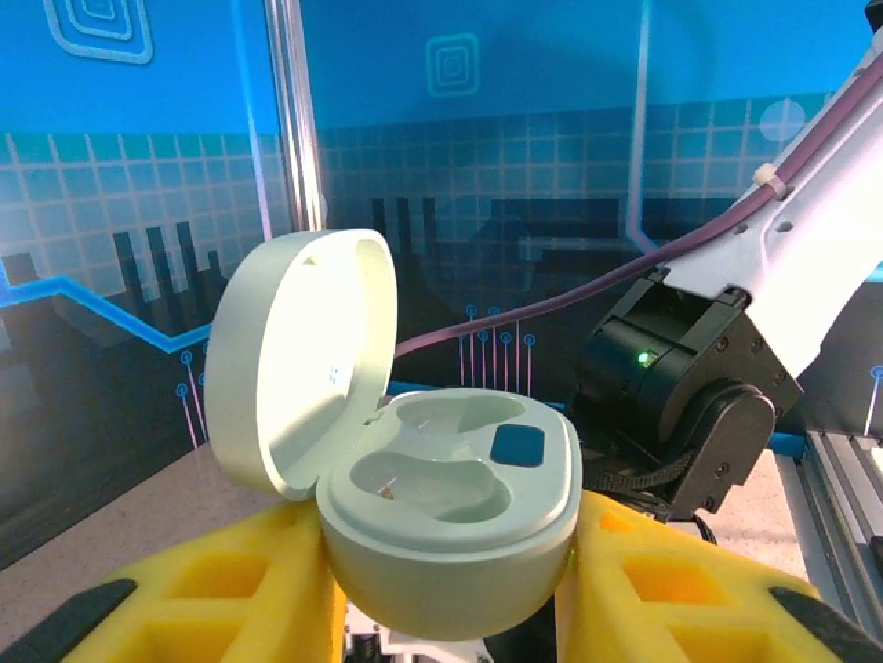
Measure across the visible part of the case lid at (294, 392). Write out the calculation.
Actual size ≈ 3.8 cm
Edges: (282, 496), (315, 232)
Size in the image = √((315 − 282)² + (496 − 232)²) = 266 px
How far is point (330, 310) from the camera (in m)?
0.10
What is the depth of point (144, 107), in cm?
61.9
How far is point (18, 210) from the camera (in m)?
0.51
